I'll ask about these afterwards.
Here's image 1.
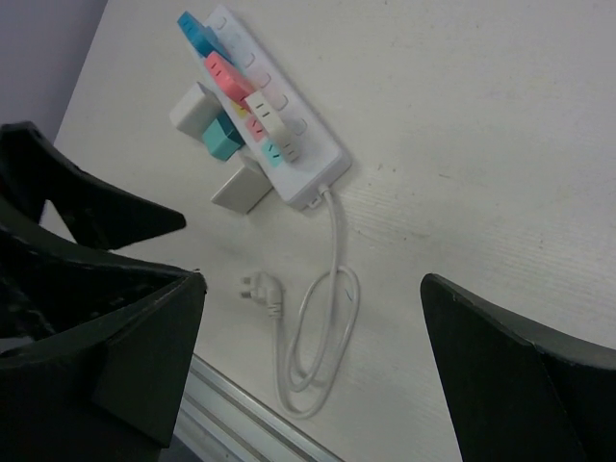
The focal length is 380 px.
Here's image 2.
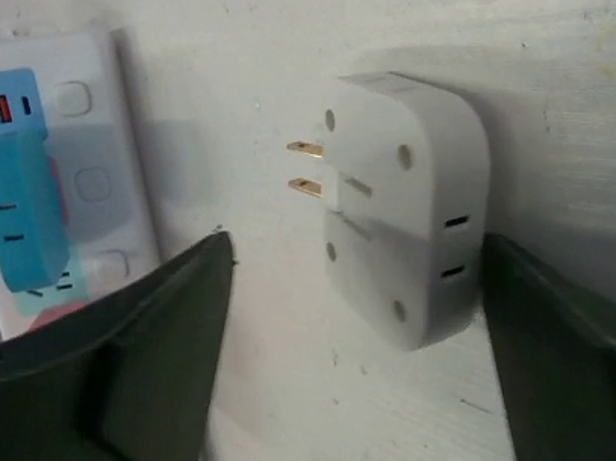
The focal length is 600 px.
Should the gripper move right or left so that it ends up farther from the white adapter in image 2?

left

